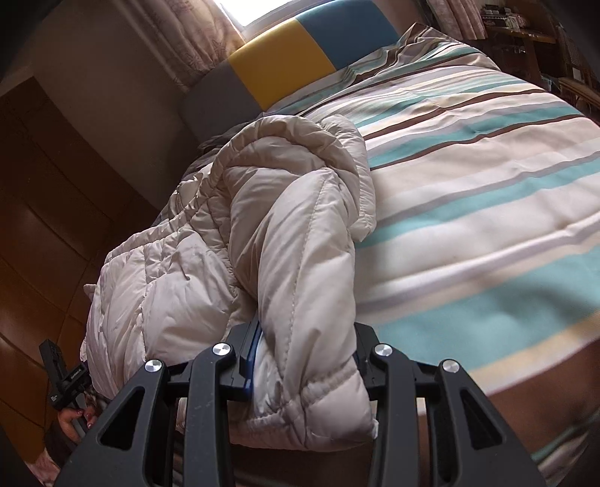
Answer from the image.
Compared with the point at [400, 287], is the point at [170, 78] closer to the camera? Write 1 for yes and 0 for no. 0
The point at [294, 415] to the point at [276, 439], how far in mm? My estimate is 19 mm.
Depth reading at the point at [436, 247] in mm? 134 mm or so.
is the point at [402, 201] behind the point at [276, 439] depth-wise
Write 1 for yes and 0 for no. 1
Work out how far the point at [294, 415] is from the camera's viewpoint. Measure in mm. Its depth is about 61 mm.
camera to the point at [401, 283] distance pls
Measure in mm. It's about 135 mm away.
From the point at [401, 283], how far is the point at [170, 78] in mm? Estimated: 1523 mm.
